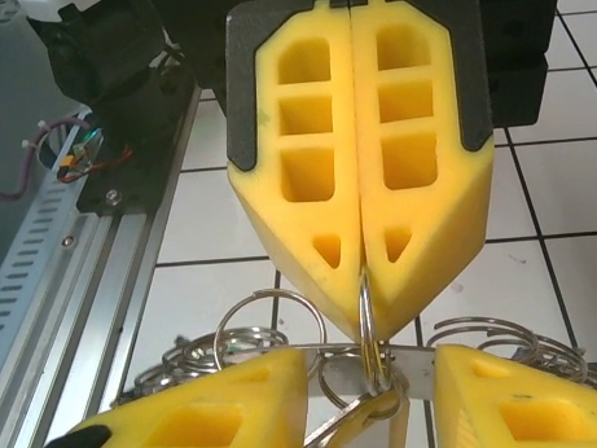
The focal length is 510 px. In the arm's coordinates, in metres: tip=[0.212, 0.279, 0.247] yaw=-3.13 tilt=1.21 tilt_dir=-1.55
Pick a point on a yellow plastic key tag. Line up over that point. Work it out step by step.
Yellow plastic key tag: at (361, 446)
Where the gripper would land: (371, 385)
Error right in the image: about -0.003 m
Error up in the image: about -0.005 m
Image right, in the arm's axes = (cos(yaw), sin(yaw)) = (cos(-3.13), sin(-3.13)) = (-1.000, -0.012)
Image up, in the arm's axes = (-sin(yaw), cos(yaw)) = (0.012, -1.000)
Move = error right * image right + error up * image up = -0.003 * (-1.000, -0.012) + (-0.005) * (0.012, -1.000) = (0.003, 0.005) m
Target = tip + move = (0.212, 0.279) + (0.003, 0.005) = (0.215, 0.284) m
Length of the move = sqrt(0.003^2 + 0.005^2) = 0.006 m
Lined up before the move (within 0.02 m)? 0.006 < 0.02, so yes
